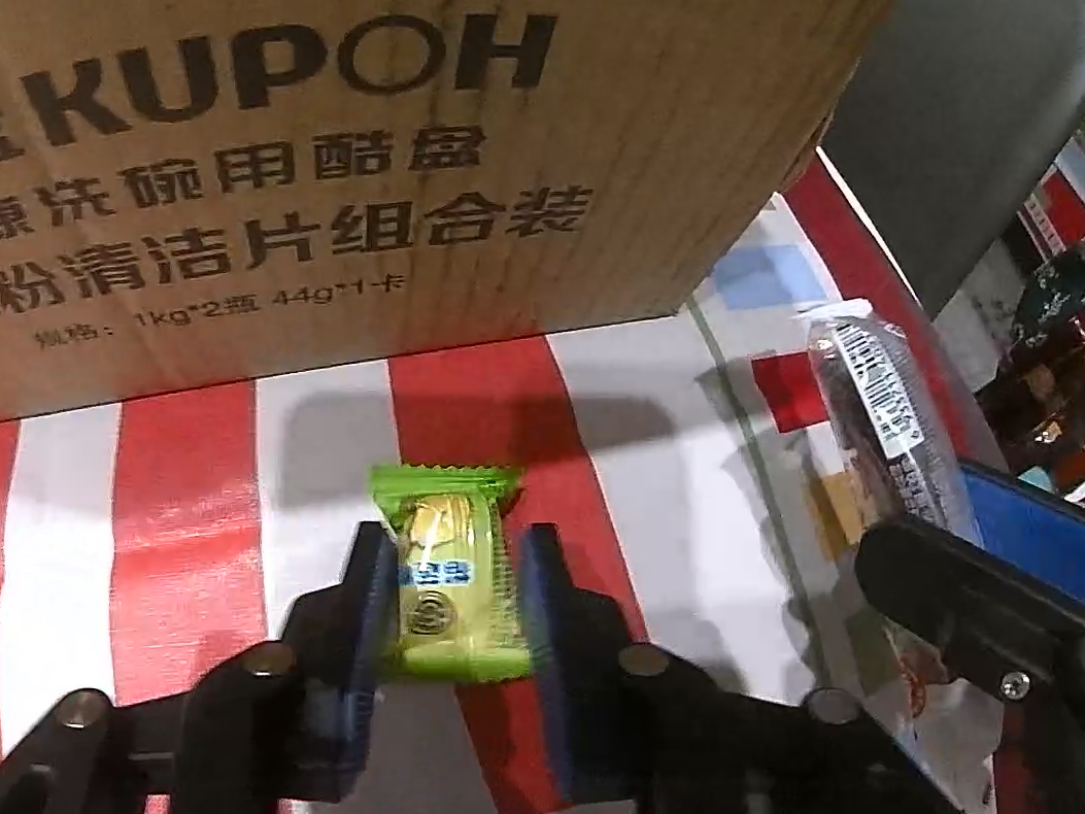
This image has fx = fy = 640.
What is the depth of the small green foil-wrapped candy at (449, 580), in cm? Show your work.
Real size ≈ 4.3 cm
Endpoints: (443, 466), (456, 685)
Size in the image = √((456 - 443)² + (685 - 466)²) = 219 px
Depth = focal length × real size / size in the image = 640 × 4.3 / 219 = 12.6 cm
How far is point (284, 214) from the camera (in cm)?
9.0
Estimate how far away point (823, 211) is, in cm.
19.1
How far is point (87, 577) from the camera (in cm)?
11.5
